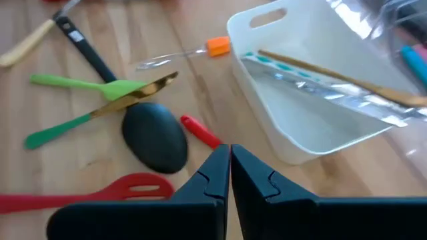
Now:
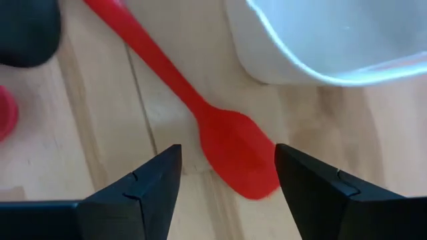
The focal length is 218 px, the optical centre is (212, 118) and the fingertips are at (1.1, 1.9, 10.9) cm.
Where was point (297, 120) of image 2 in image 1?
[315, 182]
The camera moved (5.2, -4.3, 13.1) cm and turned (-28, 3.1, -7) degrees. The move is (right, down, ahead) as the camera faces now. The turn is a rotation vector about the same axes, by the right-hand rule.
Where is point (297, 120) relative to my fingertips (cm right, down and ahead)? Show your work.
In image 1: (315, 182)
Lens distortion: small
Without the rotation = (315, 182) rotated by (28, -3.1, 7) degrees = (296, 84)
Shift in y = 84 - 120 = -36 px
Pixels from centre = 84 - 118 = -34 px
Depth = (focal length · move down - pixels from centre · move ahead) / shift = (218 · (-4.3) - (-34) · 13.1) / (-36) = (-937.4 - (-445.4)) / (-36) = -492 / (-36) = 13.7 cm
Right of the camera = (x - centre x) · depth / focal length = (297 - 212) · 13.7 / 218 = 5.3 cm
Down from the camera = (y - centre y) · depth / focal length = (120 - 118) · 13.7 / 218 = 0.1 cm
Offset = (right, down, depth) - fingertips = (5.3, 0.1, 13.7) - (1.1, 1.9, 10.9) = (4.2, -1.8, 2.8) cm
Between the fingers? no
